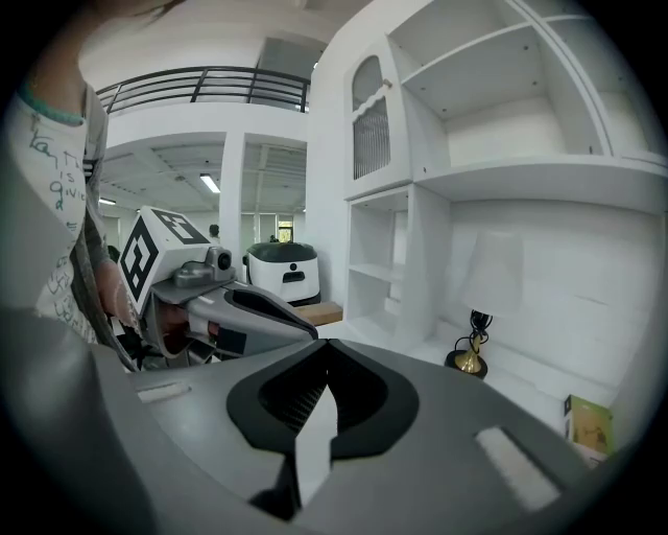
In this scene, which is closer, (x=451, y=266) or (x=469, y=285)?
(x=469, y=285)

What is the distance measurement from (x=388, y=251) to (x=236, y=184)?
169.5 centimetres

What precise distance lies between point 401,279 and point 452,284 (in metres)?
0.25

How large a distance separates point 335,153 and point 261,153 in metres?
1.63

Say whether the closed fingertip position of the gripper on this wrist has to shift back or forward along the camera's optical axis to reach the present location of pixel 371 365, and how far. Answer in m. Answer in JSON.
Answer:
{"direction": "back", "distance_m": 0.037}

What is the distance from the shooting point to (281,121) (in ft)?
4.98

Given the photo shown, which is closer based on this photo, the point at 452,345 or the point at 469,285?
the point at 469,285

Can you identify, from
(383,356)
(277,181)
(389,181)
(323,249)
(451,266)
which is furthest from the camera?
(277,181)

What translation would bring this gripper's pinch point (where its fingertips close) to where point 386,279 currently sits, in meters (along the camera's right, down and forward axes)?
(0.167, -0.005, 0.328)

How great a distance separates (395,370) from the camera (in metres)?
0.06

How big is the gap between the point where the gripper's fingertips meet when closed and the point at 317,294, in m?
1.18

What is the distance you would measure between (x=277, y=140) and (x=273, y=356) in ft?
7.55

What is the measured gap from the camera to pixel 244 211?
4.40 metres

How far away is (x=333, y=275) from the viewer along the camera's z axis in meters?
1.27

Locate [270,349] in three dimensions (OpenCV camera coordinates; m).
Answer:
(-0.045, 0.065, 0.106)

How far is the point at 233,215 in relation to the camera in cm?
150.0

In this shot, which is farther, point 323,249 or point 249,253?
point 323,249

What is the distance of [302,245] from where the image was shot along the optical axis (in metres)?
1.19

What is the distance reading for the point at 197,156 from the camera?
184.1 centimetres

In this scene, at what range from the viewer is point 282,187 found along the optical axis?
4107mm

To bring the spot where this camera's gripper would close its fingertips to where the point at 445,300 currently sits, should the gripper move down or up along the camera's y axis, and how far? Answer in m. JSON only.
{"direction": "down", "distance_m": 0.084}

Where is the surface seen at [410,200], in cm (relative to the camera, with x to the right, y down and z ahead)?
(19.3, -15.1, 34.3)

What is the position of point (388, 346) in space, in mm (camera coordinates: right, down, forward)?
(196, 283, 480)

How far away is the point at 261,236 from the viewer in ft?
15.58

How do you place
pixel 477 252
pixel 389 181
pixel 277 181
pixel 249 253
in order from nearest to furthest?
pixel 477 252 → pixel 389 181 → pixel 249 253 → pixel 277 181

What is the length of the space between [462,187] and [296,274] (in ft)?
3.38

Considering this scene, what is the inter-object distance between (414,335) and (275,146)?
2.44 meters
